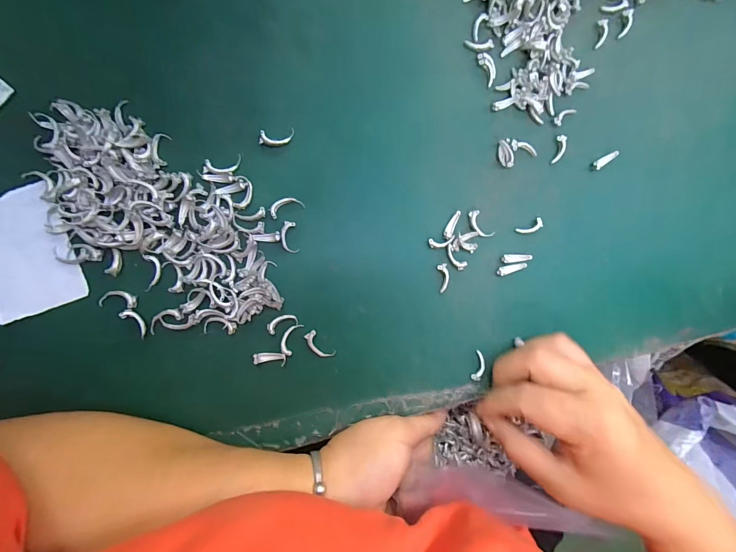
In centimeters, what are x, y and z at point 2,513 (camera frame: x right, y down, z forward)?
(-14.7, 9.6, 14.2)

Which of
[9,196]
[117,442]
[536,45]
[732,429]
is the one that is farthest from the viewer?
[732,429]

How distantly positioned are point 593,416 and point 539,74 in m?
0.228

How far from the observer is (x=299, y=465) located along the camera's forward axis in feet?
0.690

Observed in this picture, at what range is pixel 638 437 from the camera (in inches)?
7.53

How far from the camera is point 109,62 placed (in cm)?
22.6

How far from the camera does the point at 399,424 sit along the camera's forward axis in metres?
0.233

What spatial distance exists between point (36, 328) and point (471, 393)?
29.1 cm

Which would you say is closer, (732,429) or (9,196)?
(9,196)

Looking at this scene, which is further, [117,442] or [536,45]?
[536,45]

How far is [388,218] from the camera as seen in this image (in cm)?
24.6

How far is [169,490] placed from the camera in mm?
181

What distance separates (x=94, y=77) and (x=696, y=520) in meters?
0.440

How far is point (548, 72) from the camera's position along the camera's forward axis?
0.251 m

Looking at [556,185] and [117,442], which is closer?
[117,442]

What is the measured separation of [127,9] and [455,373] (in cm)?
32.9

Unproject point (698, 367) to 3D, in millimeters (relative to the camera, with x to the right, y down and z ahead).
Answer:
(624, 173, 668)

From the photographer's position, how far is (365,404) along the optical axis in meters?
0.242

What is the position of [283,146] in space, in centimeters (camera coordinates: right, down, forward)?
(-5.7, -8.8, 23.8)

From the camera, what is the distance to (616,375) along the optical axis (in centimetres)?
30.0

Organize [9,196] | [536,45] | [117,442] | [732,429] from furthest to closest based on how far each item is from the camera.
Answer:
[732,429] → [536,45] → [9,196] → [117,442]

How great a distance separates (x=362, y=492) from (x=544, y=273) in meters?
0.188

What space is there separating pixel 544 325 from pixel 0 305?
1.164 feet
